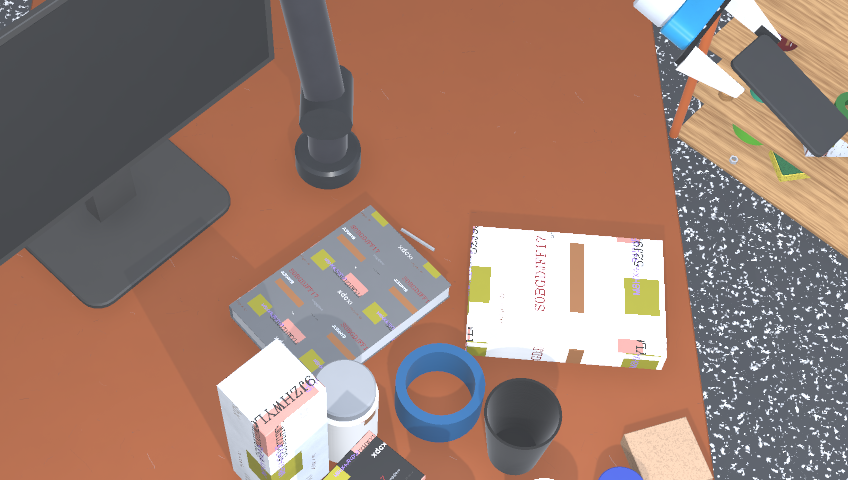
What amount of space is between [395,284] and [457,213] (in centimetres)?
14.2

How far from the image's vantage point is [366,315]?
1514 millimetres

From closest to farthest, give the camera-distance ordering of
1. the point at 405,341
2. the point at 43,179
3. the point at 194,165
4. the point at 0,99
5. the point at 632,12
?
the point at 0,99, the point at 43,179, the point at 405,341, the point at 194,165, the point at 632,12

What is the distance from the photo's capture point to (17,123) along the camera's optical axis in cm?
133.1

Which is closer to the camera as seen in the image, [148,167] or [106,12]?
[106,12]

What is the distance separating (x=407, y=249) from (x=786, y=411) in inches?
48.03

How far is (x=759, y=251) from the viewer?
8.844 feet

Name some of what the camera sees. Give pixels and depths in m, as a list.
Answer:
- monitor [105, 119]: 1.442 m
- phone [790, 95]: 1.500 m

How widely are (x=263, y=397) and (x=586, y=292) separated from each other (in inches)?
17.69

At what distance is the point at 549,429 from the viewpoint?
1.42 meters

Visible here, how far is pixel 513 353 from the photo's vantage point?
4.968 feet

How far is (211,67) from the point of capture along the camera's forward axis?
60.52 inches

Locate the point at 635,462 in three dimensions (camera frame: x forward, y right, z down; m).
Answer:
(1.440, 0.228, 0.240)

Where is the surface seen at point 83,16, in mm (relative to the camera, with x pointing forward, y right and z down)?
(1306, -332, -218)

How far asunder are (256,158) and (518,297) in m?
0.38

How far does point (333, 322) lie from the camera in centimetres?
150.7

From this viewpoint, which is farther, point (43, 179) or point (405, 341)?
point (405, 341)

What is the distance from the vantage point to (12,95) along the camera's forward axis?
51.11 inches
